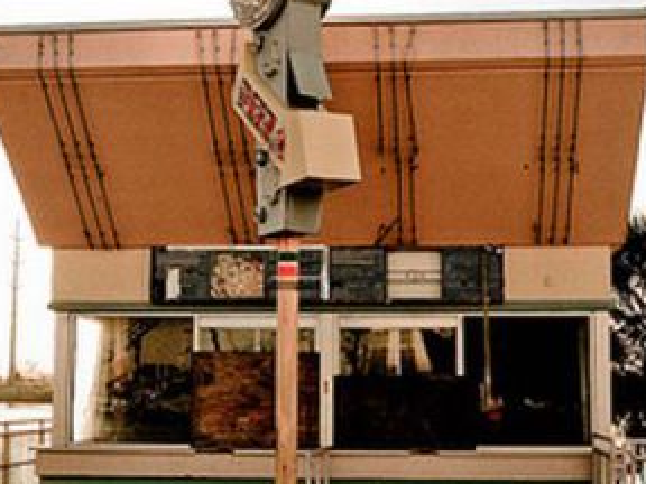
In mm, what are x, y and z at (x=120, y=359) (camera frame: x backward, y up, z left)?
(-13693, -1286, 2221)

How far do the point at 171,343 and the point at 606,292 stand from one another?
4.69m

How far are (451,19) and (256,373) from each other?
13.8 feet

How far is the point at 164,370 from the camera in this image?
44.7ft

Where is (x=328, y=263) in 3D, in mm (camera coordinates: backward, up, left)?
(-13264, -225, -60)

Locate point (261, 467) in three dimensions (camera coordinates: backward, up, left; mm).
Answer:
(-12778, -2292, 627)

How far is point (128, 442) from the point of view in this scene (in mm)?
13636

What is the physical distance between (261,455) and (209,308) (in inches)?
67.2

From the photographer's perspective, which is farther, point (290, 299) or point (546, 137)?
point (546, 137)

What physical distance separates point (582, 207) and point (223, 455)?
4.51 meters

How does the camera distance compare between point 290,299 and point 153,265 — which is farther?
point 153,265

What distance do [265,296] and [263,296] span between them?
1.0 inches

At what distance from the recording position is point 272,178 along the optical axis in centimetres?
917

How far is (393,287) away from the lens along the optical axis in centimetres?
1323

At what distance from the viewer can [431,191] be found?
1304cm

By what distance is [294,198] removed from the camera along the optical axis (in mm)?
8996

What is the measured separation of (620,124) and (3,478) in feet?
28.4

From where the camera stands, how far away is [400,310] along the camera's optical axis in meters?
13.2

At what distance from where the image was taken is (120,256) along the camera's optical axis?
13.6 meters

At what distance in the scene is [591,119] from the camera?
40.8ft
